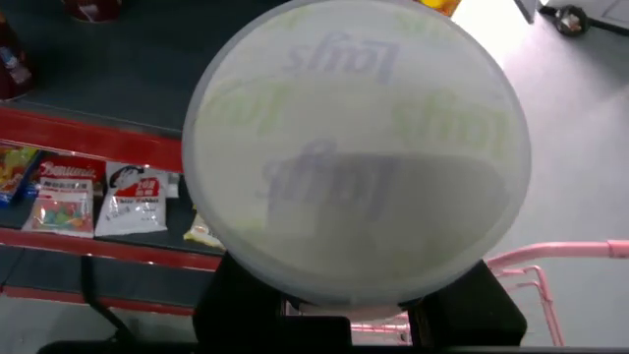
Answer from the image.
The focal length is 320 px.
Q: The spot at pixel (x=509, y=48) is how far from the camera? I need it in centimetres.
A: 246.0
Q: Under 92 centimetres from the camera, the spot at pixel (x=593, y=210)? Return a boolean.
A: false
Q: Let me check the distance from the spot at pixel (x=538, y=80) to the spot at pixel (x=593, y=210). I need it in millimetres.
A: 1050
